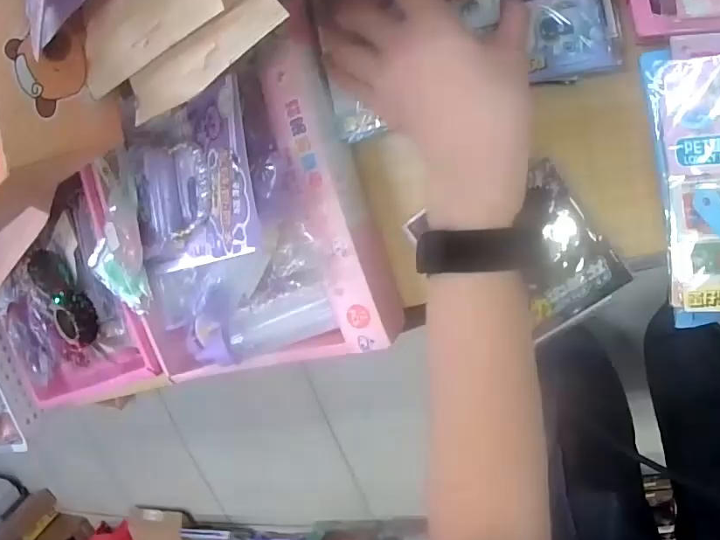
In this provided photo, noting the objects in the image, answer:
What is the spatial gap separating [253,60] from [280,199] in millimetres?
90

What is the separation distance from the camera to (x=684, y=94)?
240 mm

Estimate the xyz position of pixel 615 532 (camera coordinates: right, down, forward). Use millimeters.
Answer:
(253, 279, 471)

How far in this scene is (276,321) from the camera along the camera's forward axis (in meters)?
0.378

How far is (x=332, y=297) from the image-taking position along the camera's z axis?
0.353 metres

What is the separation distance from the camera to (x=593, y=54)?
0.277 meters

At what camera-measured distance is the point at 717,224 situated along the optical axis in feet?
0.808

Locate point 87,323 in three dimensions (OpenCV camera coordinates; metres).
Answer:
(-0.272, 0.042, 0.476)

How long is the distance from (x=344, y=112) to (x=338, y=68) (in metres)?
0.045

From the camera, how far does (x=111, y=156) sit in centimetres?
41.7

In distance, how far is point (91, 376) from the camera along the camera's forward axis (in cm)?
53.2

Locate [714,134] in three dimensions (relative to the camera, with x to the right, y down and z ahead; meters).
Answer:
(0.179, -0.077, 0.232)

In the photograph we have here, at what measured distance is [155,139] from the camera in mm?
372

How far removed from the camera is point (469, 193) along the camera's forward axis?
9.80 inches

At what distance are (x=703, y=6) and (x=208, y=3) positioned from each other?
9.38 inches
